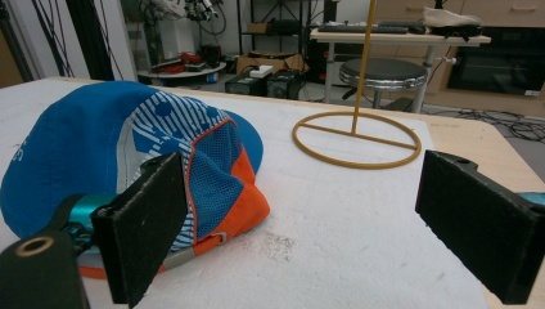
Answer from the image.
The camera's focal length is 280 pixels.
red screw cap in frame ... no
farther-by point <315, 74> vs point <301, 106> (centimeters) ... 244.0
